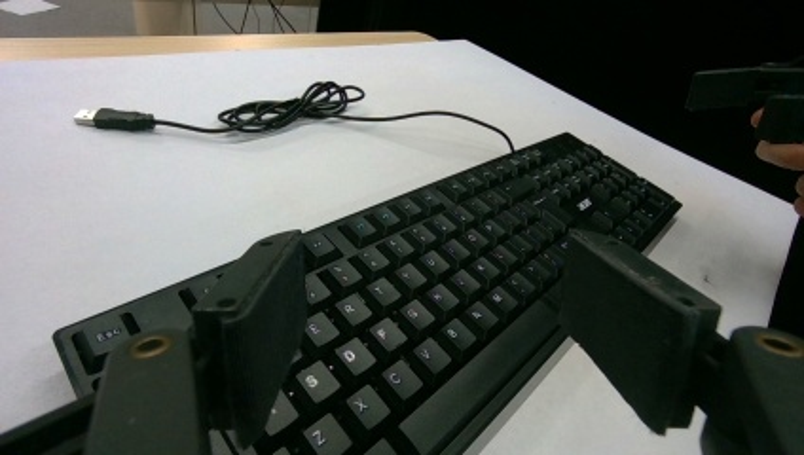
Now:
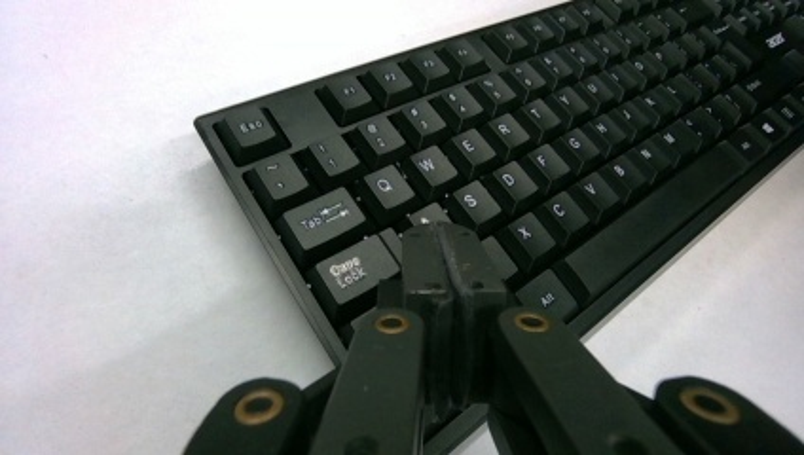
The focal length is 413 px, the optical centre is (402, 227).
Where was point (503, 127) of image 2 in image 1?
[348, 307]
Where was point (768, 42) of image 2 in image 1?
[579, 206]
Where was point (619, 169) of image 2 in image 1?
[452, 332]
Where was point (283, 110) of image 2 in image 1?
[145, 314]
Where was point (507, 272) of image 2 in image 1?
[342, 447]
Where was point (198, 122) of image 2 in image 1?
[57, 334]
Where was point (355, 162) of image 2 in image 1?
hidden
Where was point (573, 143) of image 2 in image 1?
[411, 313]
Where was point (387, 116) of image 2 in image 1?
hidden
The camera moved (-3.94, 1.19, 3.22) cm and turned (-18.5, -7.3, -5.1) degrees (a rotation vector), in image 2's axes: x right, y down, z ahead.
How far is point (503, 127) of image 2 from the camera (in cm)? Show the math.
Match in image 1: (348, 307)
Lens distortion: small
Corrected for the turn = (348, 307) rotated by (18.5, 7.3, 5.1) degrees = (401, 170)
Shift in x = 401 - 503 = -102 px
Pixels from centre = 401 - 402 = -1 px
Depth = (focal length * move right - pixels from centre * move ahead) / shift = (413 * (-3.94) - (-1) * 3.22) / (-102) = (-1627.22 - (-3.22)) / (-102) = -1624 / (-102) = 15.9 cm
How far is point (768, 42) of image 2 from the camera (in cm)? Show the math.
Match in image 1: (579, 206)
Lens distortion: small
Corrected for the turn = (579, 206) rotated by (18.5, 7.3, 5.1) degrees = (669, 80)
Shift in x = 669 - 768 = -99 px
Pixels from centre = 669 - 402 = 267 px
Depth = (focal length * move right - pixels from centre * move ahead) / shift = (413 * (-3.94) - 267 * 3.22) / (-99) = (-1627.22 - 859.74) / (-99) = -2486.96 / (-99) = 25.1 cm
